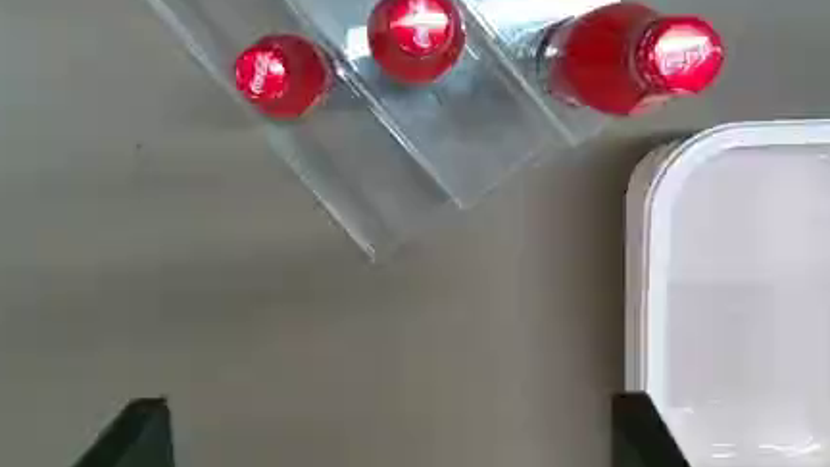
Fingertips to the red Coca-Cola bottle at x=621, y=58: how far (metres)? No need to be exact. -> Distance is 0.17 meters.
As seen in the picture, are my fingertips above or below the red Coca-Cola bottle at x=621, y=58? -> In the picture, the fingertips are below the red Coca-Cola bottle at x=621, y=58.
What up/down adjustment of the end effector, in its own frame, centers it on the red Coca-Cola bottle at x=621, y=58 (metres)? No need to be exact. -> You'd move 0.07 meters up.
